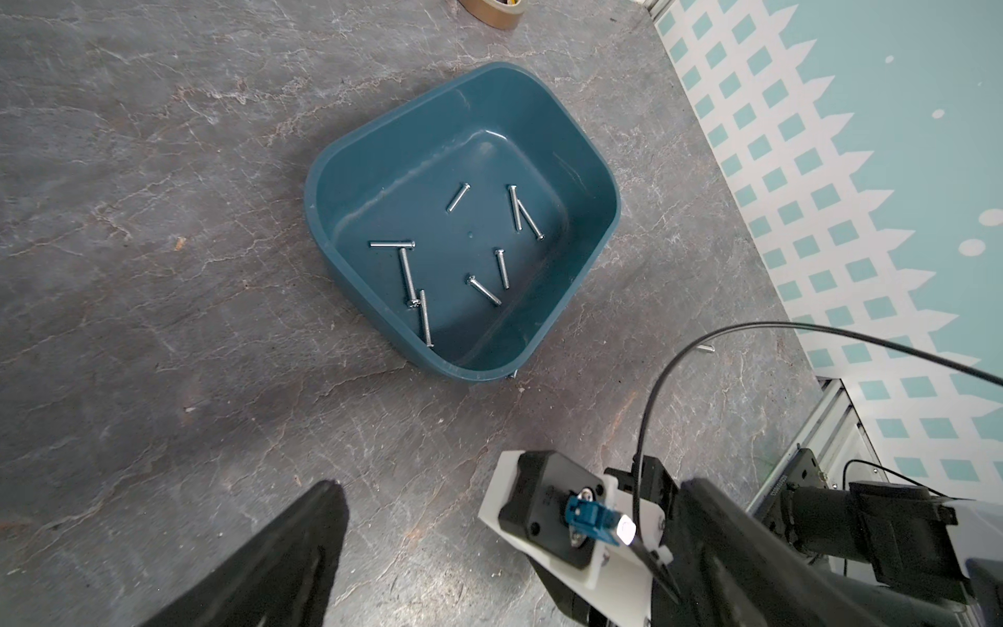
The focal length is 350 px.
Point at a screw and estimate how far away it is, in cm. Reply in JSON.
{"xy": [471, 279], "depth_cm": 28.5}
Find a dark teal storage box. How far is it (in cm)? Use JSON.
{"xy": [489, 131], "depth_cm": 34.1}
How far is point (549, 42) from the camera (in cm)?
45.0
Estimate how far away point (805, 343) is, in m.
0.625
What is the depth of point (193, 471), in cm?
17.9
